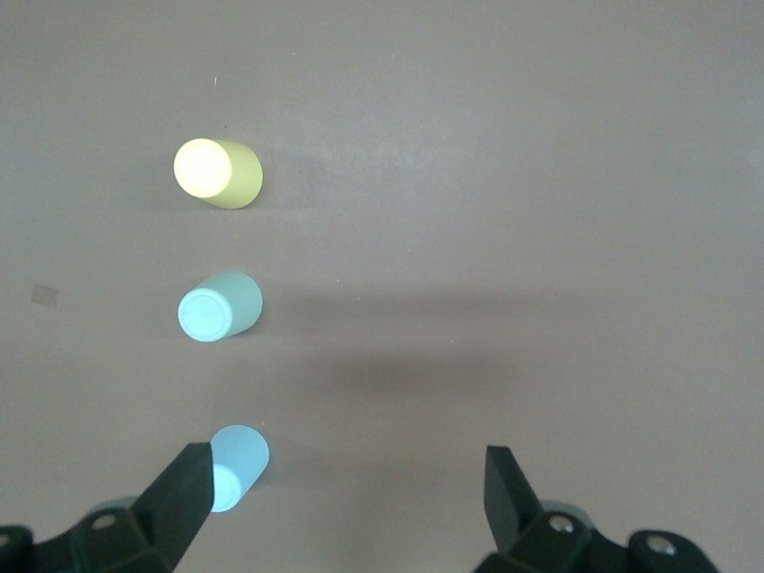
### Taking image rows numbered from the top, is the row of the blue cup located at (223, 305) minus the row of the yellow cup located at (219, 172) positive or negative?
positive

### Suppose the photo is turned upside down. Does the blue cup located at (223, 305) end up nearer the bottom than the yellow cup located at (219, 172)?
no

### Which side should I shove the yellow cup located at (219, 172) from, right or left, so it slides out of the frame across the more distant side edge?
left

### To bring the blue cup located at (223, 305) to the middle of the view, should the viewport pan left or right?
left

